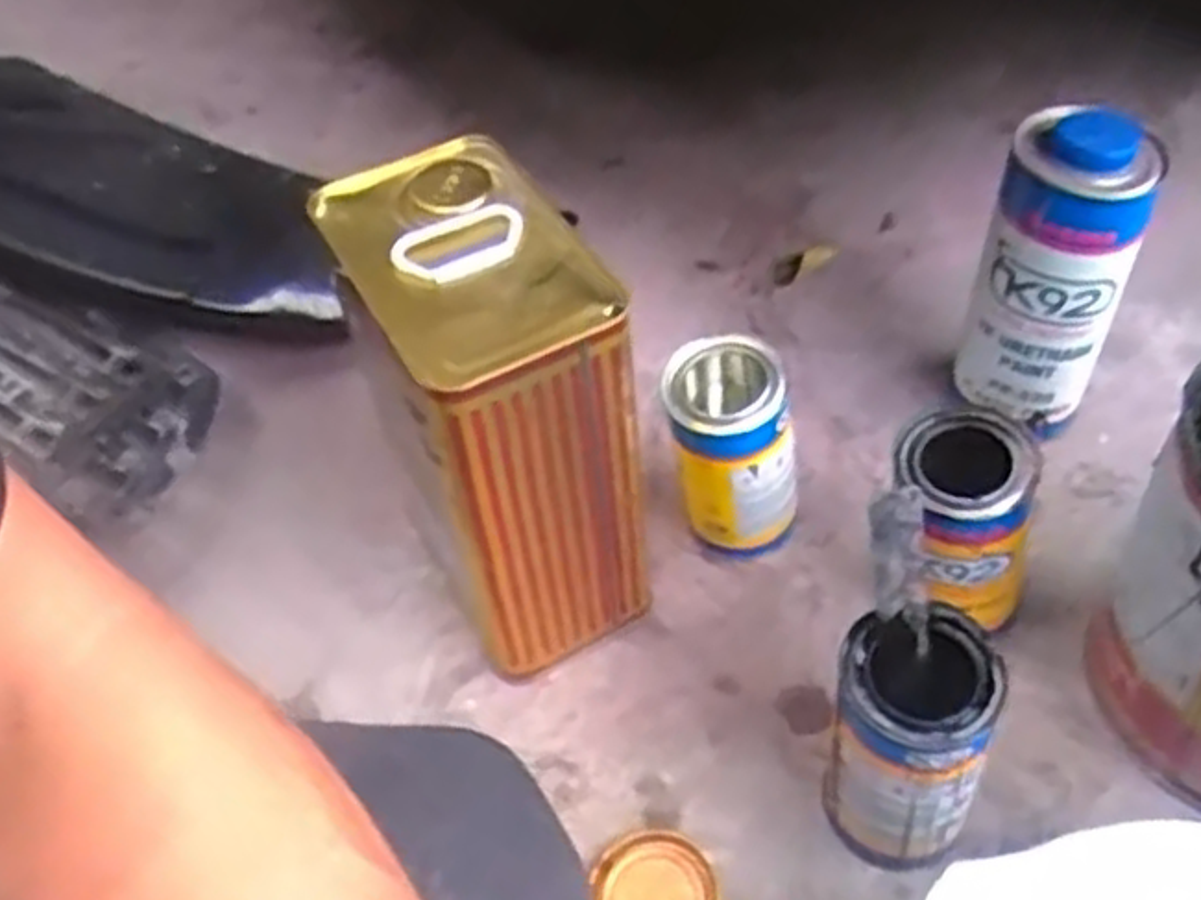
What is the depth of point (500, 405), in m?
0.592
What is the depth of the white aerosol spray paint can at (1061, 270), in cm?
70.2
